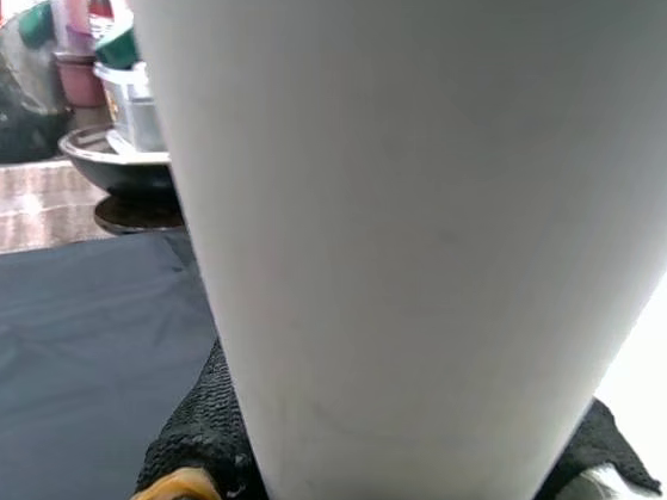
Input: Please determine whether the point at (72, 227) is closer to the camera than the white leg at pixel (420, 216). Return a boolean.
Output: False
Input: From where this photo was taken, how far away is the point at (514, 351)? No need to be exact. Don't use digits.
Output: Fifty-six millimetres
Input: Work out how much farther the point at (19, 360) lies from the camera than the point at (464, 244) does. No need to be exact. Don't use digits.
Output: Three hundred forty-one millimetres
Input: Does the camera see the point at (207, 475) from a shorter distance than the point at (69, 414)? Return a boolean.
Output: True
